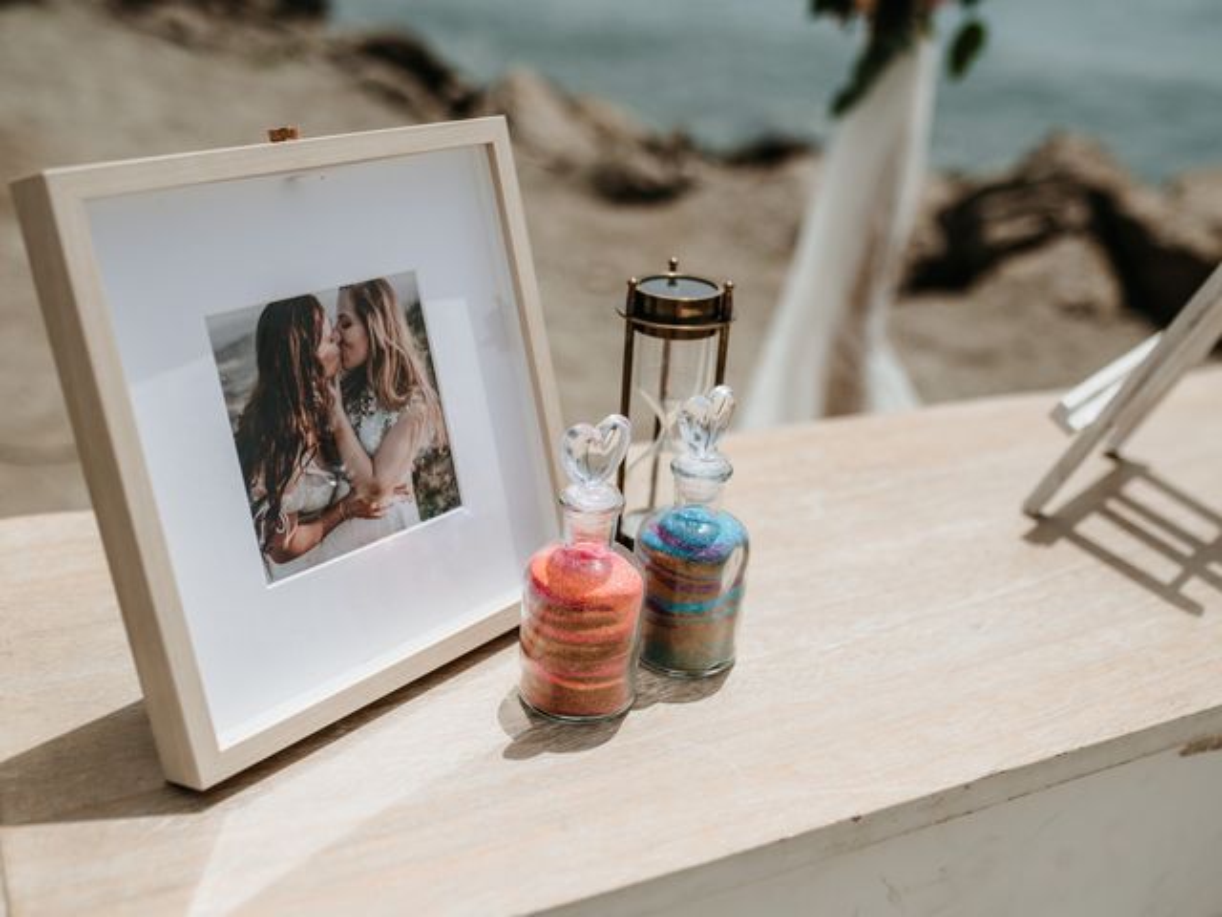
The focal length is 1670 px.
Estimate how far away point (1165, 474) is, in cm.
98.0
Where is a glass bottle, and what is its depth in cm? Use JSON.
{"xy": [583, 591], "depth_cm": 68.1}
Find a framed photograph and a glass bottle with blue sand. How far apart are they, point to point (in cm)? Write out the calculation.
Framed photograph: at (300, 417), depth: about 67.6 cm
Glass bottle with blue sand: at (694, 551), depth: about 71.2 cm
Difference across the image: about 17.0 cm
Depth difference = 71.2 - 67.6 = 3.6 cm
Distance = sqrt(difference across the image^2 + depth difference^2) = sqrt(17.0^2 + 3.6^2) = 17.4 cm
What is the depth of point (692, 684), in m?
0.745
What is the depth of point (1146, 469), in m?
0.986
